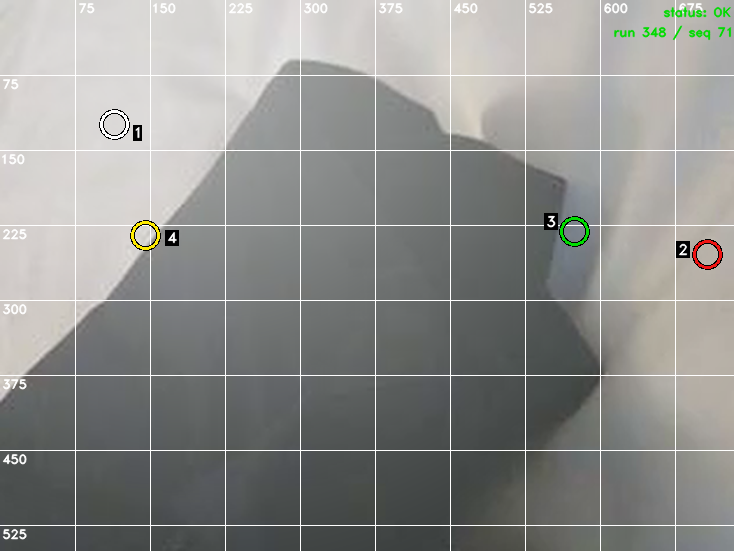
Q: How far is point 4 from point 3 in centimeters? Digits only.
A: 21.5
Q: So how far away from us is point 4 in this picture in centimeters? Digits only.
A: 36.8
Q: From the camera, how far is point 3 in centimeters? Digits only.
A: 20.1
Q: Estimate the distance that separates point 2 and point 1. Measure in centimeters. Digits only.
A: 35.1
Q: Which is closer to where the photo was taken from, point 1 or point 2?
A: point 2
